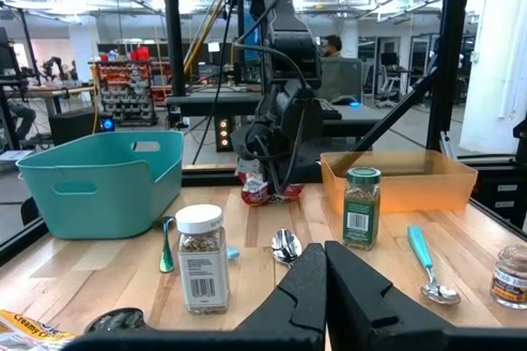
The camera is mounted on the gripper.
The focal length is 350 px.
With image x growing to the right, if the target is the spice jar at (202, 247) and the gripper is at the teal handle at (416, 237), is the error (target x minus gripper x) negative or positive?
Negative

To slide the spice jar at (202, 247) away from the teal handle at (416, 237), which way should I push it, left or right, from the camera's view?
Left

